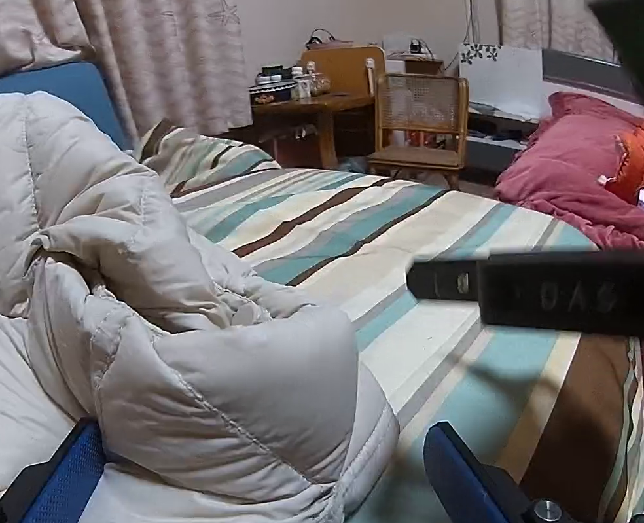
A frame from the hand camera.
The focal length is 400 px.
Can you tell me which is farther away, the spot at pixel 346,58 or the spot at pixel 514,419?
the spot at pixel 346,58
Depth-wise, the spot at pixel 475,446 or the spot at pixel 368,512: which comes first?
the spot at pixel 368,512
Depth-wise, which is further back, the spot at pixel 480,95 or the spot at pixel 193,427?
the spot at pixel 480,95
Please report the distance between the lens and the spot at pixel 500,259. Give it in millimetres.
83 mm
